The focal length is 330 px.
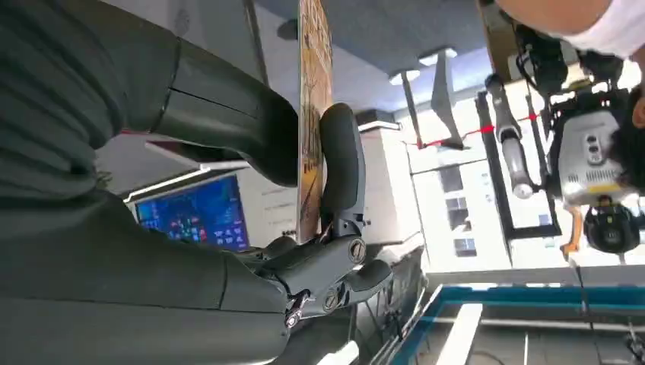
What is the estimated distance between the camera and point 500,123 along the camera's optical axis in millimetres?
1549

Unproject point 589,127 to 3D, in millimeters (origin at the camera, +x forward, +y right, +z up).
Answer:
(1320, 1079, 233)

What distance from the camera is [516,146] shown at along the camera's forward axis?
1507 mm

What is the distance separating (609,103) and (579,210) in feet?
1.488

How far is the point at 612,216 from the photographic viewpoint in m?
1.363

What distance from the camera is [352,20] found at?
220.5 centimetres

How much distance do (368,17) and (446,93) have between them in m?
1.198

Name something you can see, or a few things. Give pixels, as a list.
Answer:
- card (313, 114)

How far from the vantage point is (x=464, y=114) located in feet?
14.190

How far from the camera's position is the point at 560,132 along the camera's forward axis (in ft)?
4.551

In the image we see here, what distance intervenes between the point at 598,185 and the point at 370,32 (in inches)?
69.03

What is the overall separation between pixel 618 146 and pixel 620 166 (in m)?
0.080

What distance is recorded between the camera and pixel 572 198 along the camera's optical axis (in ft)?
4.491

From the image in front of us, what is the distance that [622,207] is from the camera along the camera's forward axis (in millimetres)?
1341

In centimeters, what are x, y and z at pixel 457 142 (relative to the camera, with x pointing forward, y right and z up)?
(299.2, 122.7, 38.5)
